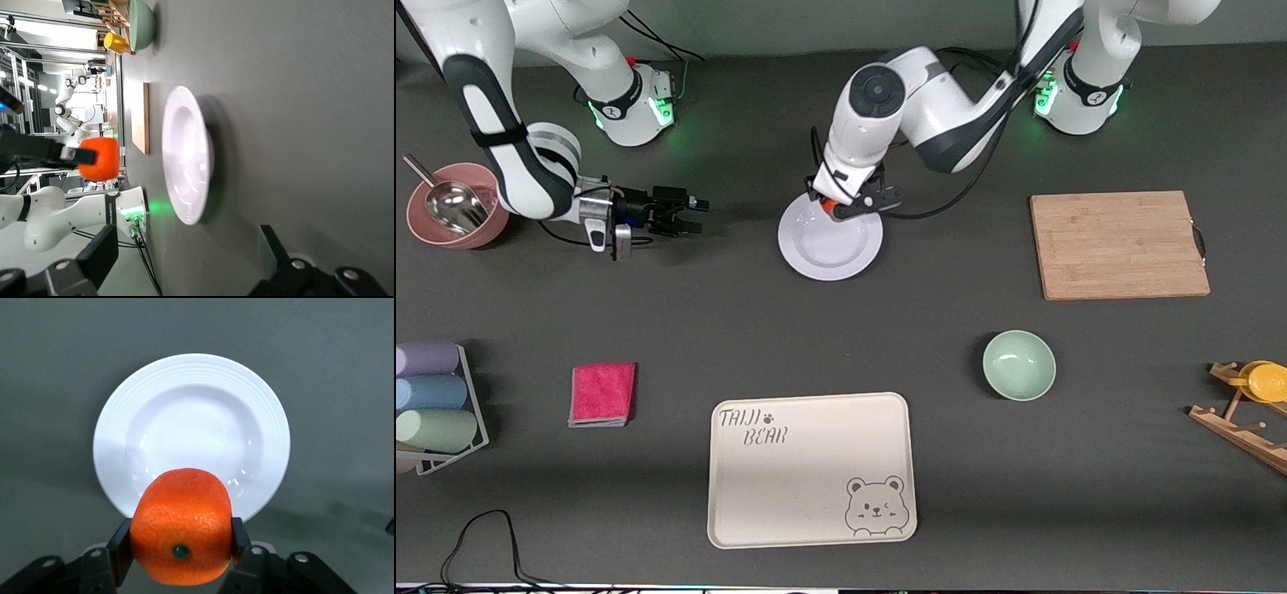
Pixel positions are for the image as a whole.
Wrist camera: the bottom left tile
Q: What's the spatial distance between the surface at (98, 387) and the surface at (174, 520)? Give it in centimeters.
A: It's about 20 cm.
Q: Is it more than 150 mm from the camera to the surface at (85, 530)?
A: yes
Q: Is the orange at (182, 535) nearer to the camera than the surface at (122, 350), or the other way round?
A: the orange at (182, 535)
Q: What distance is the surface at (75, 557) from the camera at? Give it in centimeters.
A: Somewhere near 34 cm.
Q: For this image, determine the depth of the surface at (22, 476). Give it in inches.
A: Close to 11 in.
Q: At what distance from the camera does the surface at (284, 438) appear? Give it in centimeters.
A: That's 27 cm.
